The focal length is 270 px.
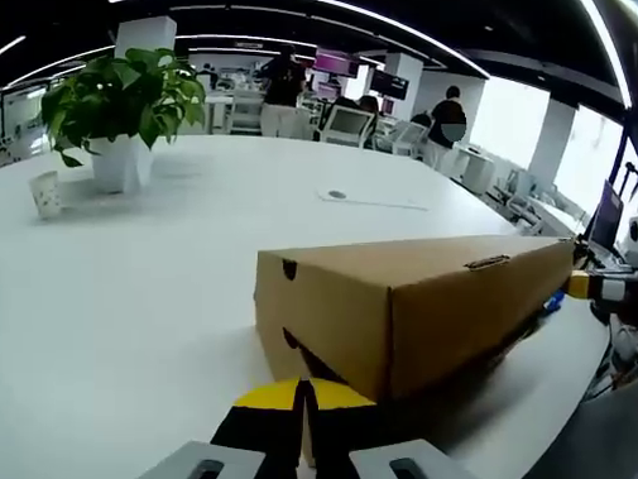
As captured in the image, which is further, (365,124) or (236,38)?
(236,38)

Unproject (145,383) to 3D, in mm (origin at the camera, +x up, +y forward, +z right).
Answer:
(-120, 167, -147)

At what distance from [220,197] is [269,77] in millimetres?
2574

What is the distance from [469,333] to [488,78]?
21.264ft

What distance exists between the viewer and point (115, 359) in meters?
0.17

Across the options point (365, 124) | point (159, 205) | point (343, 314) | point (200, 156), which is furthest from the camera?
point (365, 124)

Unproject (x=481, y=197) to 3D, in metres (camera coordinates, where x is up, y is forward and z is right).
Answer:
(0.768, 3.948, 2.803)

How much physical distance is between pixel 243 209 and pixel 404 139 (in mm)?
3175

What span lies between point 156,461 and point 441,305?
0.703 feet

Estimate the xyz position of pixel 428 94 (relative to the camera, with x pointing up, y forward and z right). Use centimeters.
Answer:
(372.9, 564.9, 279.6)

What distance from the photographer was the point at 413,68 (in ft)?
17.65

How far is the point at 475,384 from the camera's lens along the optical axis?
0.23 meters

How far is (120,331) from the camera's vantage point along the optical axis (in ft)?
0.66

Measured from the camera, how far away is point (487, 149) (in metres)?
4.41

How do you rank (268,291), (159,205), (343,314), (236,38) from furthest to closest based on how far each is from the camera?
1. (236,38)
2. (159,205)
3. (268,291)
4. (343,314)

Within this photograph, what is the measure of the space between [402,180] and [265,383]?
784 mm

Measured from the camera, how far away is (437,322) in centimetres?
8.6

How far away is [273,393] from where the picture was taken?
0.292 ft

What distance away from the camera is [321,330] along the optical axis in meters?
0.11

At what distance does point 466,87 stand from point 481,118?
2.951ft

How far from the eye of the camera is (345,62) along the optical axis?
2.90 meters

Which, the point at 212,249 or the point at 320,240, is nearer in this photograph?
the point at 212,249

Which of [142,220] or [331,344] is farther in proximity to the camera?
[142,220]
